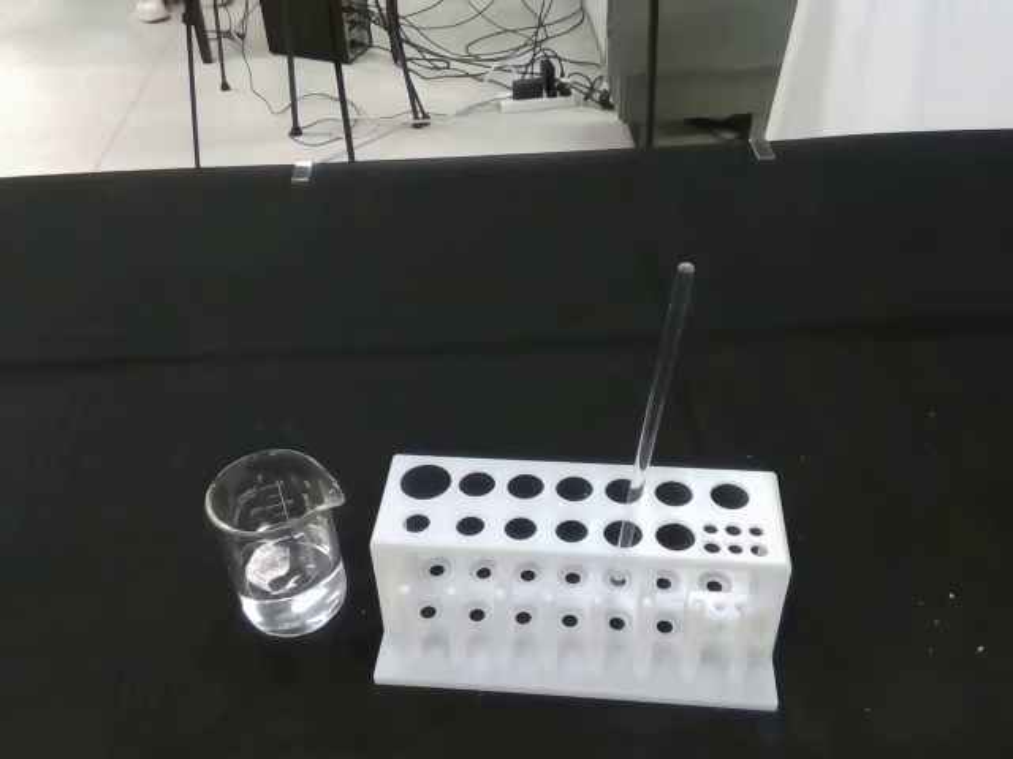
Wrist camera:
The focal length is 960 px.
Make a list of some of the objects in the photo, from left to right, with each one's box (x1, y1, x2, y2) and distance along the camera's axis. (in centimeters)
glass beaker: [206, 449, 347, 637]; 60.5 cm
white power strip: [500, 95, 579, 114]; 280.9 cm
glass stirring rod: [617, 262, 695, 549]; 47.1 cm

